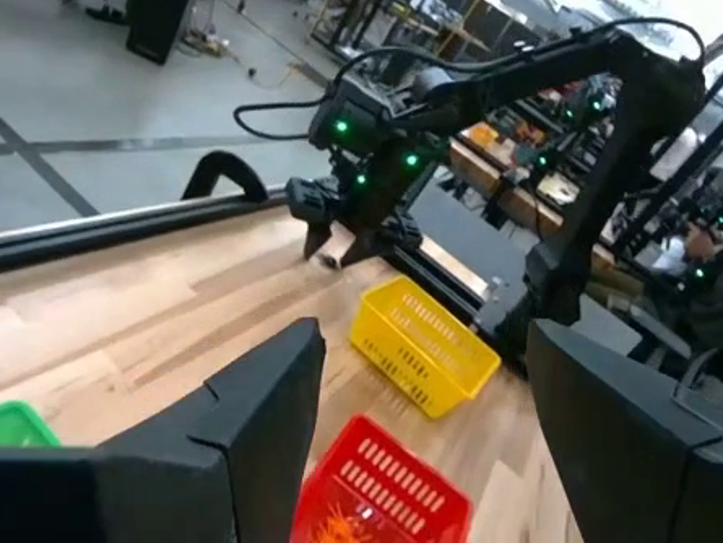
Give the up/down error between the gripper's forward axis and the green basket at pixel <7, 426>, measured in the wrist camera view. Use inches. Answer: 4.6 down
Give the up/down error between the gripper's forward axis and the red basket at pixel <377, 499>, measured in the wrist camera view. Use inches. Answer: 10.4 down
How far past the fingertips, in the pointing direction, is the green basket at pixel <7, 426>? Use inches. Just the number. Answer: 4.8
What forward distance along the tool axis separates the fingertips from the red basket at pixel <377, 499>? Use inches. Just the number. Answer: 8.7
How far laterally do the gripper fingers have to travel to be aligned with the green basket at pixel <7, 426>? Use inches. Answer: 8.0 left
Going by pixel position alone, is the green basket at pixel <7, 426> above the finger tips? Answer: no
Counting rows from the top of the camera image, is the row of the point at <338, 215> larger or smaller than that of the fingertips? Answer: smaller
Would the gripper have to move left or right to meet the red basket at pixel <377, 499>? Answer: left
